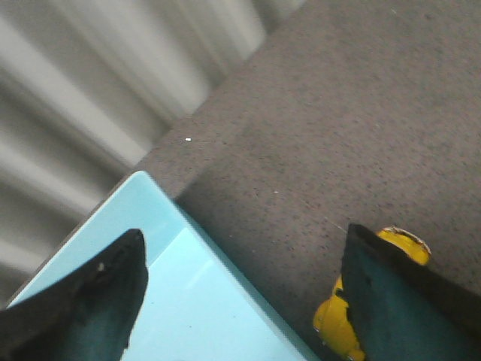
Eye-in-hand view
1. How far past the fingertips, in the pointing direction, is the yellow car in centimeters? Use a full sentence.
The remaining forward travel before the fingers are even with the yellow car is 11.0 centimeters.
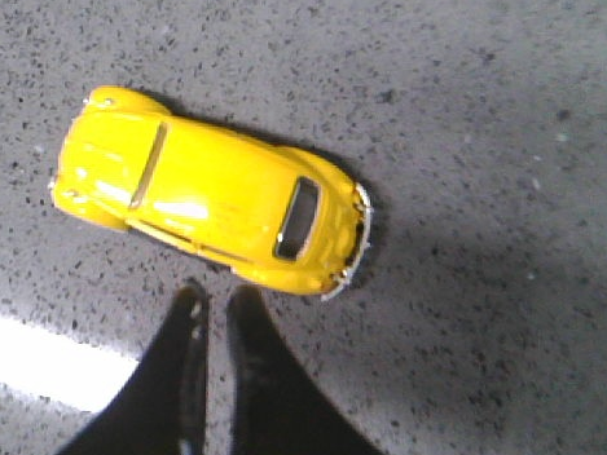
2. How far past the fingertips, in the pointing direction, is the yellow car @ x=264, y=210 in centimeters? Use a full sentence.
The remaining forward travel before the fingers are even with the yellow car is 8.0 centimeters.
